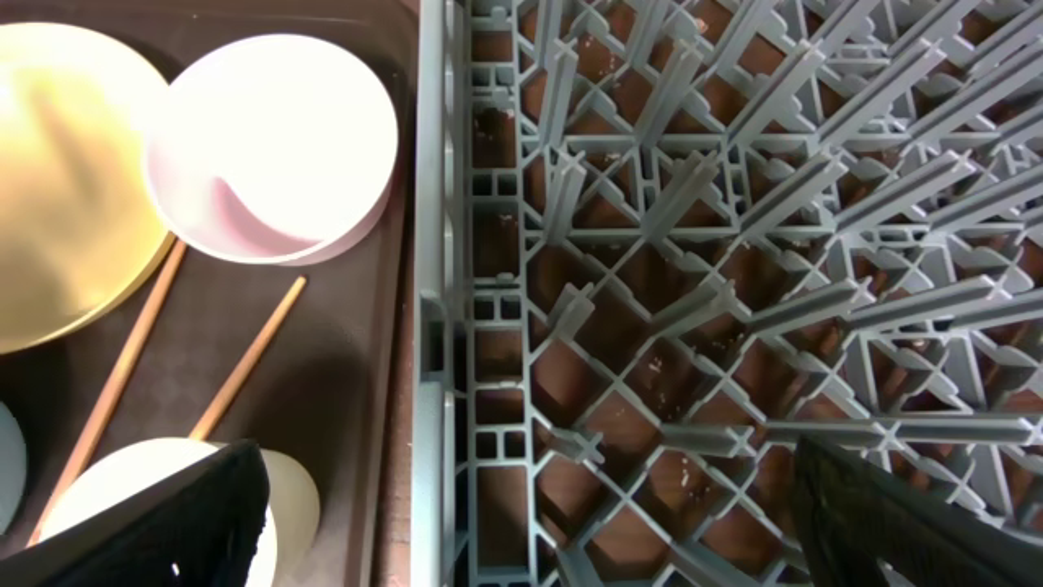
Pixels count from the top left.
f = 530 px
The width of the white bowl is 11.8cm.
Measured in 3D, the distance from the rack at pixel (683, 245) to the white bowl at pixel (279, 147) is 22.9cm.
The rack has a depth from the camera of 28.8cm.
